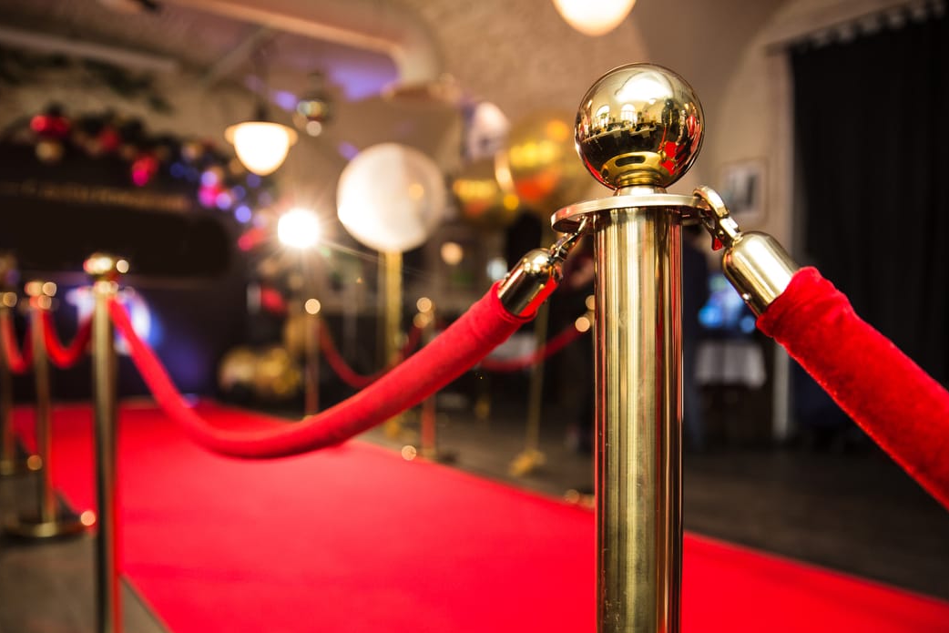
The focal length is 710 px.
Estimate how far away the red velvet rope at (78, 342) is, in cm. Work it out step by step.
Opposite edges: (50, 311), (51, 361)
Actual size ≈ 17.9 cm
Size in pixels = √((51 - 50)² + (361 - 311)²) = 50 px
Depth = focal length · actual size / size in pixels = 710 · 17.9 / 50 = 254.2 cm
